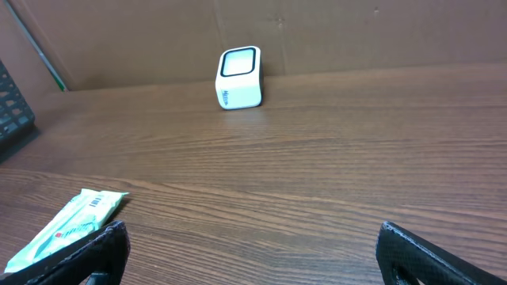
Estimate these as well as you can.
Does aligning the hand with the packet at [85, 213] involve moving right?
No

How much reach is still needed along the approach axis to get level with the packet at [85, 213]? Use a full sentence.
The packet at [85, 213] lies ahead of the gripper tips, along the gripper axis, by 18.9 centimetres.

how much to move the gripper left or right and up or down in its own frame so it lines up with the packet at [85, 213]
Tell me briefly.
Move the gripper 21.7 centimetres left and 15.2 centimetres down.

